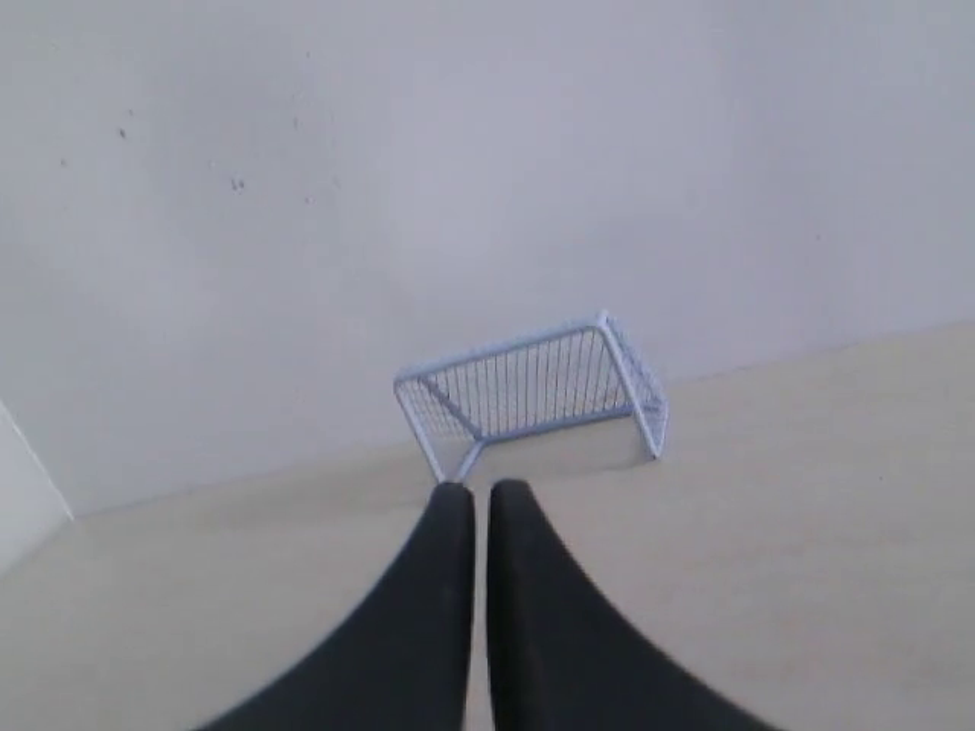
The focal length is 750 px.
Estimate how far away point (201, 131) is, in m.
0.771
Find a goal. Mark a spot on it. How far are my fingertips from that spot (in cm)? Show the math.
Where the fingertips would meet: at (482, 534), depth: about 12.0 cm
Goal: at (573, 373), depth: about 72.5 cm
Ahead = object depth - fingertip depth = 72.5 - 12.0 = 60.5 cm
Right of the fingertips: about 8.6 cm
Down from the fingertips: about 0.5 cm
Total distance = sqrt(ahead^2 + right^2 + down^2) = sqrt(60.5^2 + 8.6^2 + 0.5^2) = 61.1 cm
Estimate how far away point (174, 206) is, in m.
0.823
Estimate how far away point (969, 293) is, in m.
0.608
